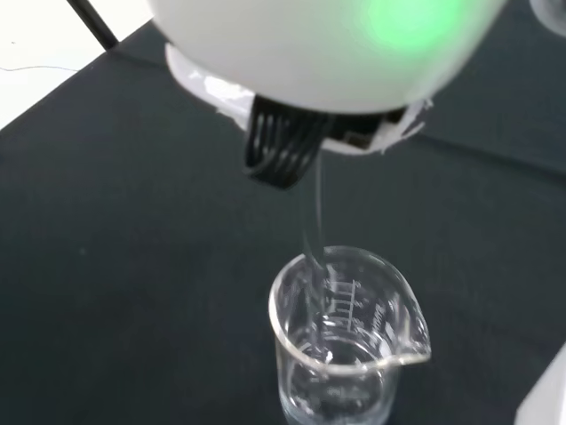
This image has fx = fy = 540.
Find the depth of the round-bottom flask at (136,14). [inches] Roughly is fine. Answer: no round-bottom flask in this image
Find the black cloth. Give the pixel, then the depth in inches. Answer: (114,267), 15 in
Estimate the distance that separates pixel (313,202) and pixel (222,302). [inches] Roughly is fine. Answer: 4
